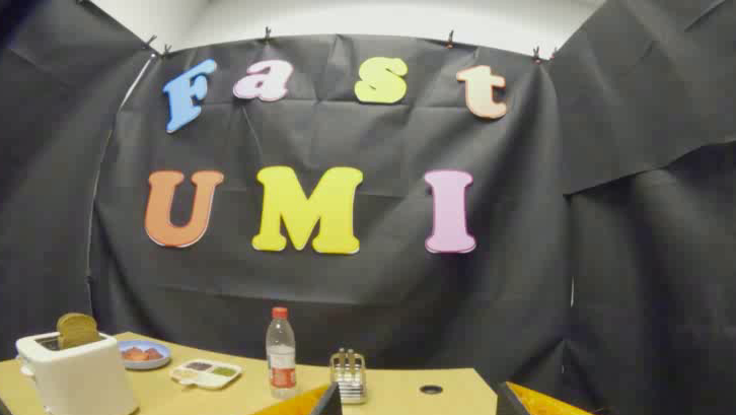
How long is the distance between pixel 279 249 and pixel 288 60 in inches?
33.44

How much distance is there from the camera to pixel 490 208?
1005mm

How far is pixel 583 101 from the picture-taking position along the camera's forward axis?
851 millimetres

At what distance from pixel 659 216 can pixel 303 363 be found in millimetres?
1112

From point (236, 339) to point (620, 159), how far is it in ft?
4.316

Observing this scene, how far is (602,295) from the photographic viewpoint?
0.715 metres

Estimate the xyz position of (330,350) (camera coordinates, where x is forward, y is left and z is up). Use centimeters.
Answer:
(92.6, 13.4, -50.1)

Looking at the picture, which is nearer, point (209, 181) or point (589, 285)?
point (589, 285)

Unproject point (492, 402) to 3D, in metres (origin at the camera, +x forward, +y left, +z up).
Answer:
(0.550, -0.251, -0.485)

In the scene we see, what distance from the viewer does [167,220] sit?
1022 millimetres

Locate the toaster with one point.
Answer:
(77, 383)

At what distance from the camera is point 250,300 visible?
0.966 metres

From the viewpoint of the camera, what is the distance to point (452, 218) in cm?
100.9

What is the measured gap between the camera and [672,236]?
1.583ft

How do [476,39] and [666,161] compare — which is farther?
[476,39]

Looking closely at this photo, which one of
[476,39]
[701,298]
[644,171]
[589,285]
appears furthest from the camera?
[476,39]

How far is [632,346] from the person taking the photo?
1.791 feet

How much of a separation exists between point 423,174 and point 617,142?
62.3cm
